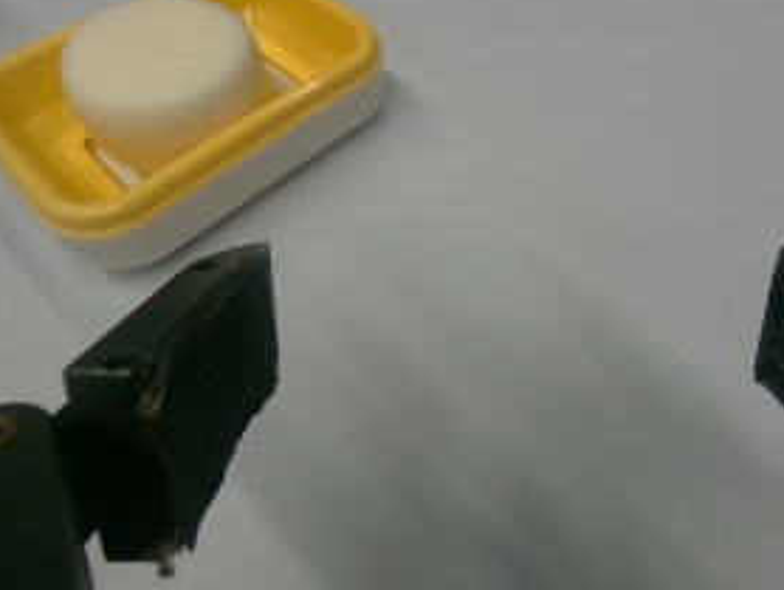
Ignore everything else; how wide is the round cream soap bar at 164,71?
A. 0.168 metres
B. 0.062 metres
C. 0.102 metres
B
